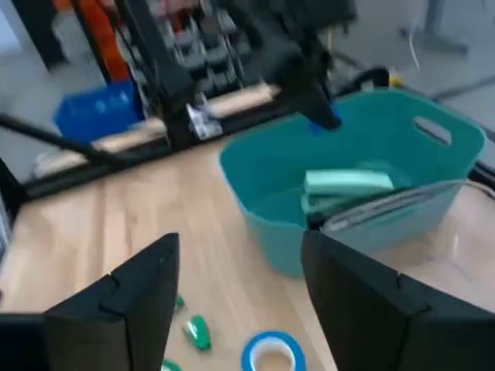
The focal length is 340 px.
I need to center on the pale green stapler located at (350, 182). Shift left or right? right
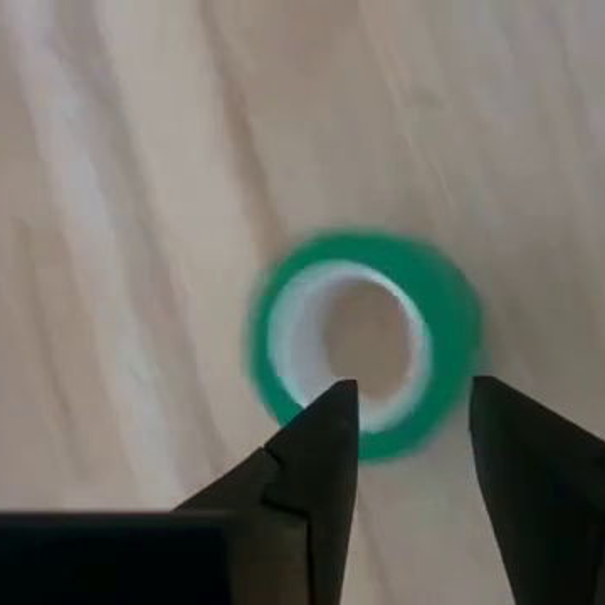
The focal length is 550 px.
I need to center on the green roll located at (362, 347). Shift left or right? left
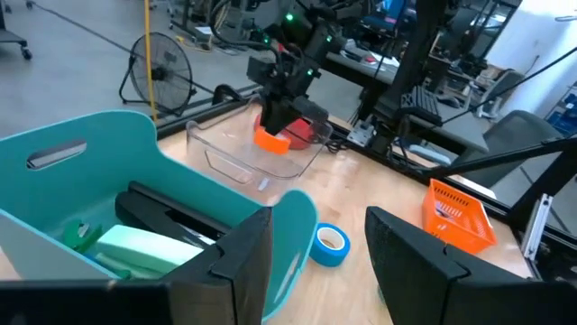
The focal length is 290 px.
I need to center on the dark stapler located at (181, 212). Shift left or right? left
